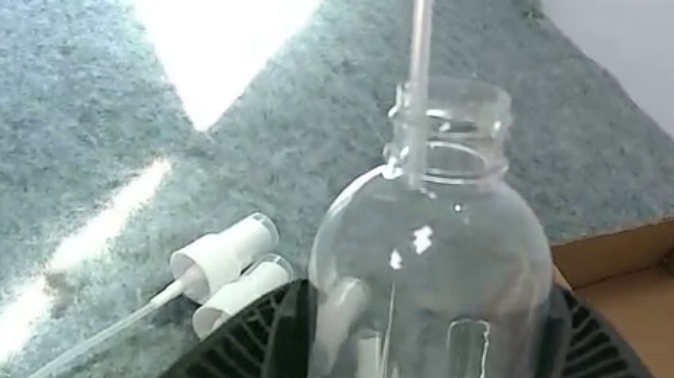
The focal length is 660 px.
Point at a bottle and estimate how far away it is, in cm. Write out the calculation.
Position in the image: (432, 269)
Edges: (318, 293), (544, 303)
Span in the image = √((544 - 318)² + (303 - 293)²) = 226 px
Actual span ≈ 4.0 cm
Depth = focal length × actual span / span in the image = 660 × 4.0 / 226 = 11.7 cm
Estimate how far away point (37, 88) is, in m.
0.287
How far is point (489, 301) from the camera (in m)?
0.111
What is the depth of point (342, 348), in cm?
11.7
